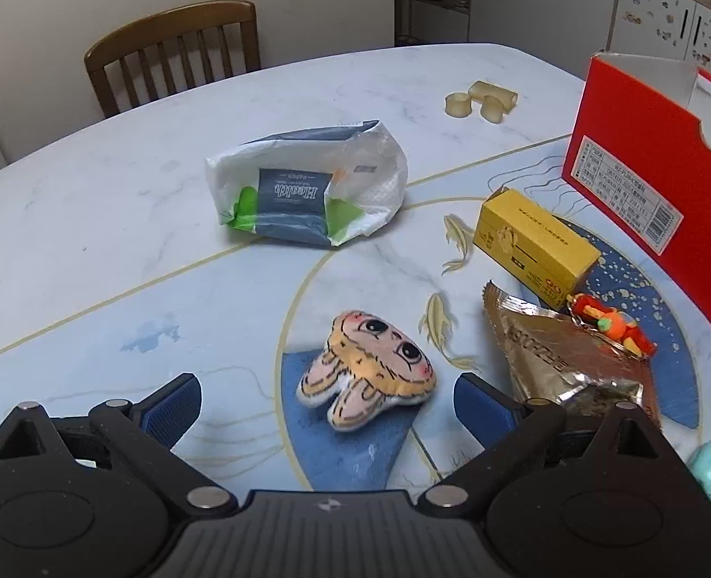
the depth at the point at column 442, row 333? 20.6 centimetres
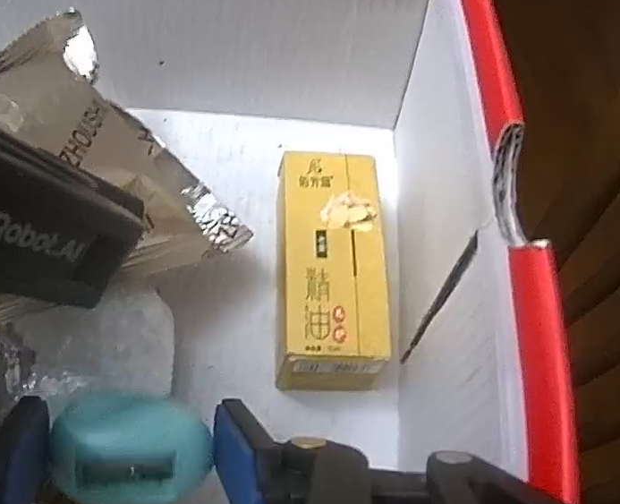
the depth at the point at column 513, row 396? 11.8 centimetres
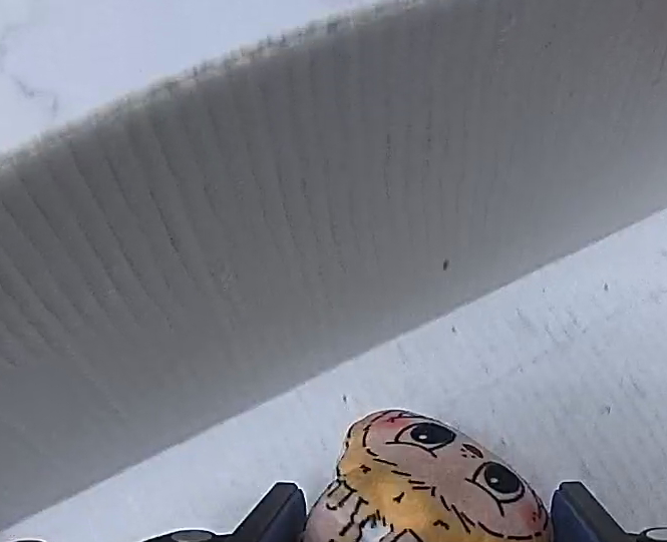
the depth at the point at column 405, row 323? 19.9 centimetres
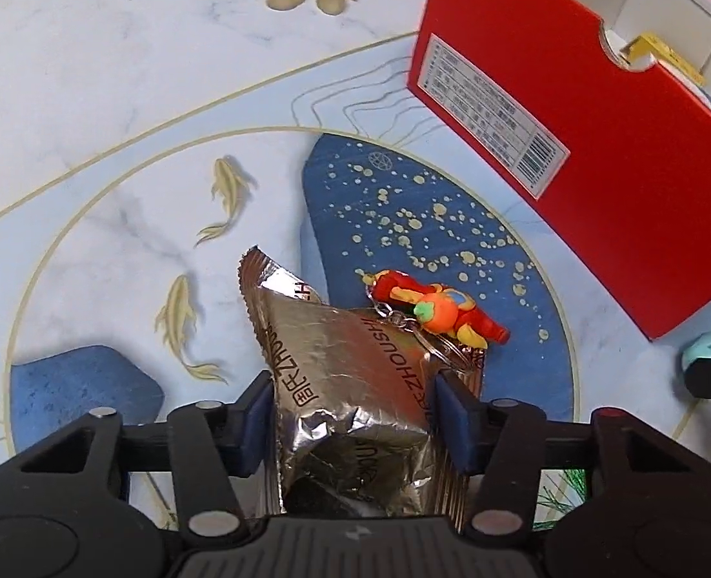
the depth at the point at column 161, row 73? 26.0 centimetres
